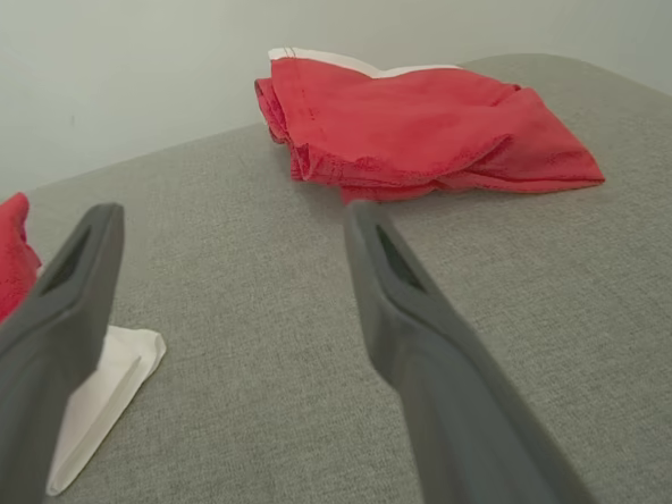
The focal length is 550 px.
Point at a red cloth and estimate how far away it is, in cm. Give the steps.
Location: (403, 134)
Endpoints: (264, 118), (590, 155)
Apparent size = √((590 − 264)² + (155 − 118)²) = 328 px
True size ≈ 17.4 cm
Distance from the camera = focal length × true size ÷ apparent size = 550 × 17.4 ÷ 328 = 29.2 cm
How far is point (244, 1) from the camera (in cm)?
54.3
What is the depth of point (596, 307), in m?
0.215
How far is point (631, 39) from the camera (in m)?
0.607
